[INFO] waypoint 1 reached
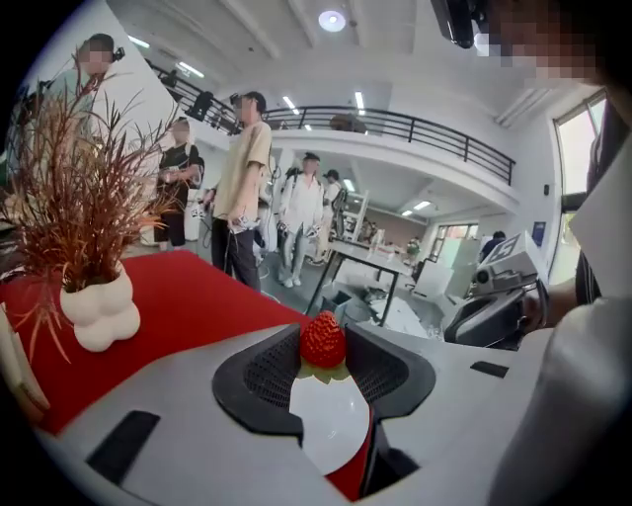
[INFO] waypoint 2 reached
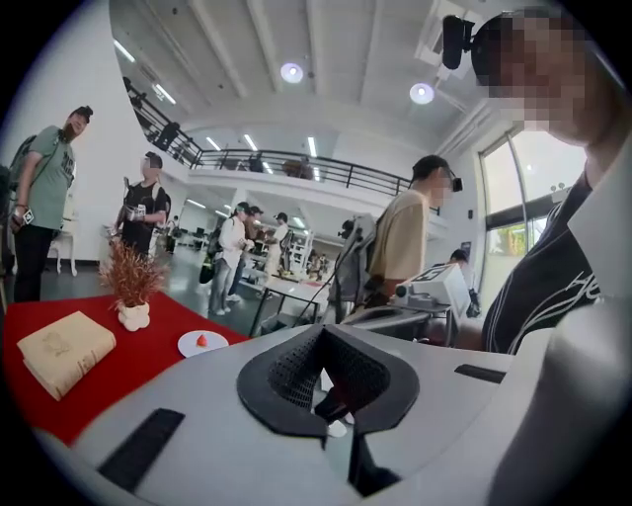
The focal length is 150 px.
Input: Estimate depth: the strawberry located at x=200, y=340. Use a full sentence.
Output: The distance from the camera to the strawberry located at x=200, y=340 is 0.35 m.
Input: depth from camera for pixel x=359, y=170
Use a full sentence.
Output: Pixel x=359, y=170 is at a depth of 3.58 m.
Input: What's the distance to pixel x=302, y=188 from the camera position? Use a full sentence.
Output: The camera is separated from pixel x=302, y=188 by 3.35 m.
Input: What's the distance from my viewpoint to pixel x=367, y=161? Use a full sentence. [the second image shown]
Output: Relative to the camera, pixel x=367, y=161 sits at a depth of 3.60 m.
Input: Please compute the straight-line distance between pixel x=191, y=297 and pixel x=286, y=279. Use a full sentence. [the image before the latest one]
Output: The estimated distance from pixel x=286, y=279 to pixel x=191, y=297 is 1.75 m.
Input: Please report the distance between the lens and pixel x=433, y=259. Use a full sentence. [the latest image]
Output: The distance from the camera to pixel x=433, y=259 is 3.46 m.
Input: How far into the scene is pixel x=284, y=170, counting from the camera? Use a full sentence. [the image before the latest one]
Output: Measured from the camera, pixel x=284, y=170 is 3.22 m away.
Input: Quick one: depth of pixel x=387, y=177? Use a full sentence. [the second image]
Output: Pixel x=387, y=177 has a depth from the camera of 3.51 m.
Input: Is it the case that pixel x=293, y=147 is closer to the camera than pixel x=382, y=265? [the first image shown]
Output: nope
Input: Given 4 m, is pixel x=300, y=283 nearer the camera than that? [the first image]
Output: yep
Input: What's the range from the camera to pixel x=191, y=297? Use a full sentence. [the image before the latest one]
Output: Pixel x=191, y=297 lies at roughly 0.20 m from the camera.
